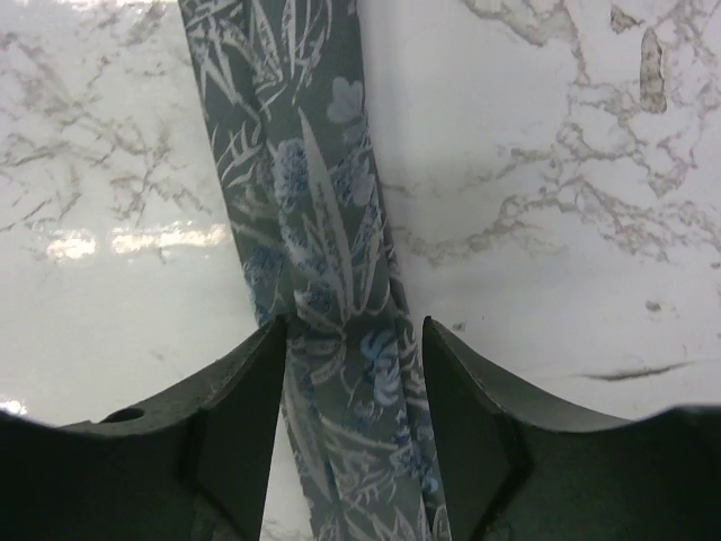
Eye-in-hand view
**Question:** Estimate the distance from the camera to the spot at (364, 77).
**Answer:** 134mm

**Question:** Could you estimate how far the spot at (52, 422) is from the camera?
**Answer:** 162mm

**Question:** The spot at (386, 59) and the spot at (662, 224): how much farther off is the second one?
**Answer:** 29mm

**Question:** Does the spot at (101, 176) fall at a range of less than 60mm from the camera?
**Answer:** no

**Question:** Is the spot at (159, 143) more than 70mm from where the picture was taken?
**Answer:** yes

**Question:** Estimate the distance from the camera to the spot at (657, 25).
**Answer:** 138mm

